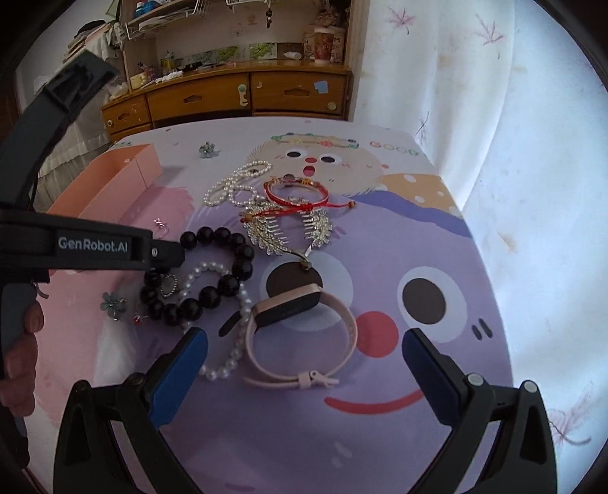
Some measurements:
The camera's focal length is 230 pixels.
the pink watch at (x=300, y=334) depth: 0.145 metres
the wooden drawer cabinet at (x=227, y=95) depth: 0.666 metres
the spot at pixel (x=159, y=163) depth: 0.245 metres
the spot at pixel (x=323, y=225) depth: 0.195 metres
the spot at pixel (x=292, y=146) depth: 0.296 metres
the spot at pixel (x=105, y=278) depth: 0.159 metres
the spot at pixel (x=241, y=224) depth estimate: 0.202 metres
